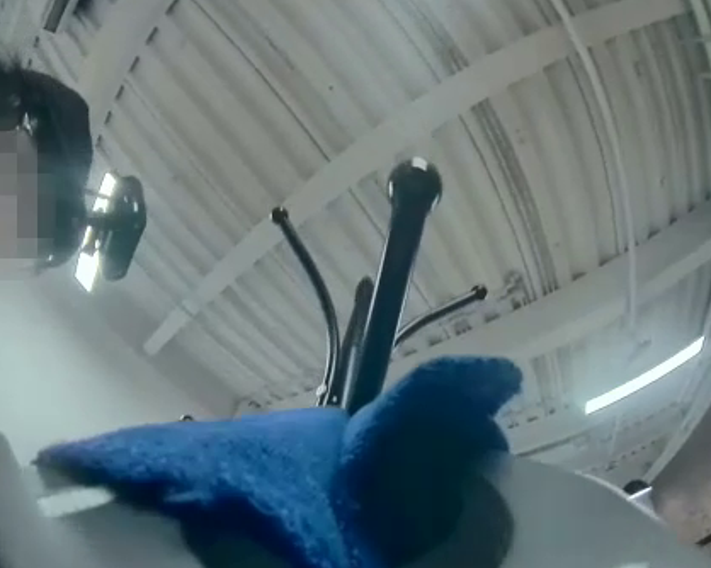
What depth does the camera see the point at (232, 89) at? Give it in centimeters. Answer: 125.1 centimeters.
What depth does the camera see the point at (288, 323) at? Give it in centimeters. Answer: 222.8 centimeters.
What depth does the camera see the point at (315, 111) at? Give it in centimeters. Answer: 130.6 centimeters.
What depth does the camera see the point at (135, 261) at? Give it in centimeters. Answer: 208.8 centimeters.
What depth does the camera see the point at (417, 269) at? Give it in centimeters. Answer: 178.0 centimeters.
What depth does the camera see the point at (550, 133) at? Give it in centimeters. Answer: 116.8 centimeters.
